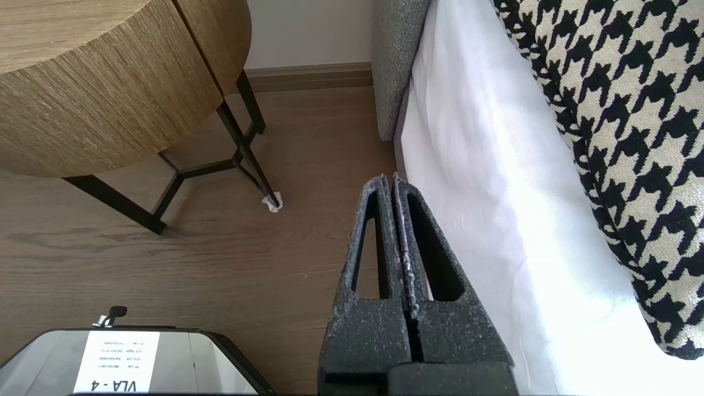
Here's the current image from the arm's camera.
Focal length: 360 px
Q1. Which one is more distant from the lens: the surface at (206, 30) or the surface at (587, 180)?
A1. the surface at (206, 30)

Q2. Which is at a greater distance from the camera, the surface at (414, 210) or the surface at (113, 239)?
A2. the surface at (113, 239)

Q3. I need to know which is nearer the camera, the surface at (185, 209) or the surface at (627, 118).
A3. the surface at (627, 118)

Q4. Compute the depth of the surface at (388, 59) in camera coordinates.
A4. approximately 59.0 cm

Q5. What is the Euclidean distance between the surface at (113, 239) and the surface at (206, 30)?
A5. approximately 68.9 cm

